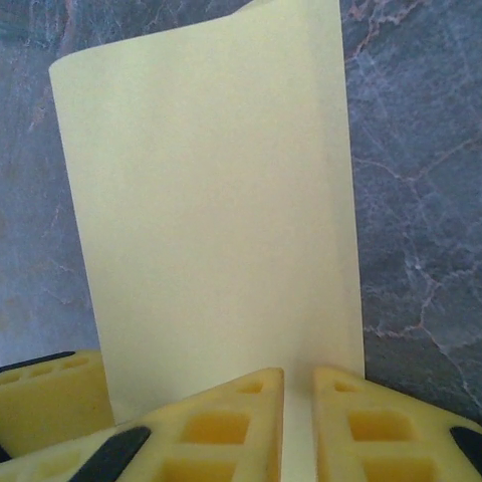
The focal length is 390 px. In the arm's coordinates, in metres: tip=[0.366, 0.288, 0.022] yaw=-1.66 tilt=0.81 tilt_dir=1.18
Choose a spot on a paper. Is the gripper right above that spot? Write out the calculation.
Paper: at (206, 143)
Where the gripper would land: (303, 382)
Gap right in the picture ≈ -0.030 m
Gap up in the picture ≈ 0.057 m
Picture right, in the arm's axes = (cos(yaw), sin(yaw)) = (cos(-1.66), sin(-1.66)) = (-0.089, -0.996)
Picture up, in the arm's axes = (-sin(yaw), cos(yaw)) = (0.996, -0.089)
Move = gap right · picture right + gap up · picture up = -0.030 · (-0.089, -0.996) + 0.057 · (0.996, -0.089) = (0.059, 0.025) m
New position = tip + move = (0.366, 0.288) + (0.059, 0.025) = (0.425, 0.313) m
Distance to move = √(0.059² + 0.025²) = 0.064 m
Lined up (within 0.02 m)? 0.064 ≥ 0.02, so no
